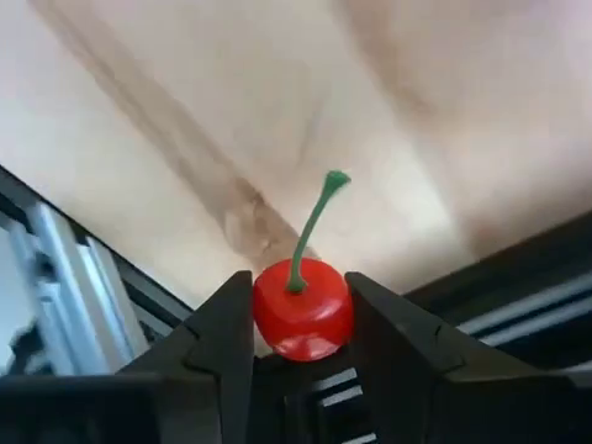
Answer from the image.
**Is the distance from the camera to the spot at (308, 408) smaller than the distance from the camera to the spot at (501, 96)? Write 1 for yes and 0 for no.**
0

**Next, the distance between the cherry seen at (301, 308) and the spot at (380, 405). (in centimetres)**
2.6 centimeters

**Which one's further back, the spot at (31, 247) or the cherry seen at (301, 308)?**
The spot at (31, 247)

**Give me the depth of the spot at (355, 69). (in centimetres)**
10.3 centimeters

**Determine whether the spot at (583, 147) is positioned at a distance of less than 23 centimeters from the camera. Write 1 for yes and 0 for no.**
1

**Along the viewing direction, how far away is the spot at (380, 405)? (in centimetres)**
8.3 centimeters

